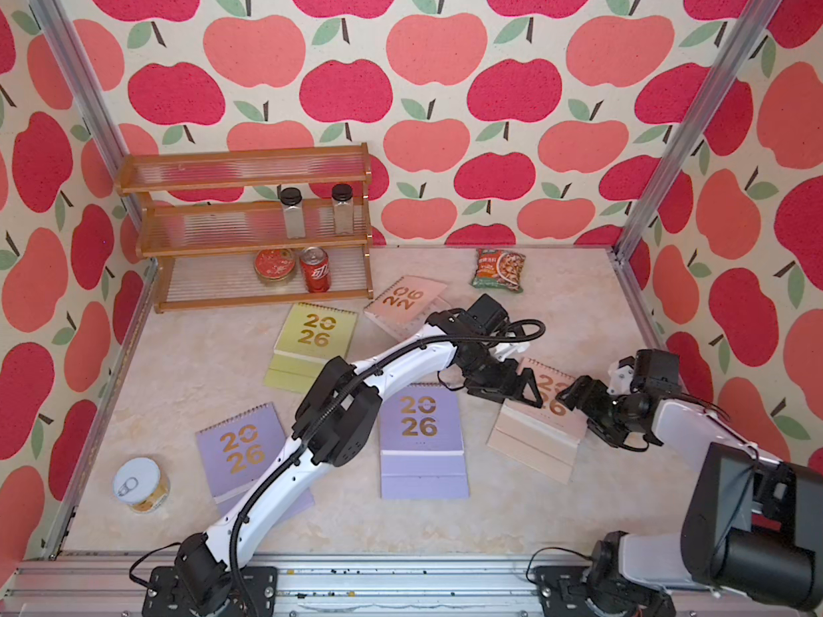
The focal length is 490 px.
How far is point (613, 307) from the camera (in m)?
1.11
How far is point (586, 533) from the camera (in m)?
0.81
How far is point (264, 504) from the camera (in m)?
0.65
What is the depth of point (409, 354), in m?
0.70
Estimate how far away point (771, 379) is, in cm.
80.6
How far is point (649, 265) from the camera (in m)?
1.15
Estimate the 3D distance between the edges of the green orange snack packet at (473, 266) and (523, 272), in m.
0.11
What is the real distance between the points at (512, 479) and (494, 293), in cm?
42.9
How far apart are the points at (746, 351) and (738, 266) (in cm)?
15.4
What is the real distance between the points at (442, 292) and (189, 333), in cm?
56.4
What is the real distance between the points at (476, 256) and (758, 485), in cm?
78.5
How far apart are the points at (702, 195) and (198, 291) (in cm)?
111.0
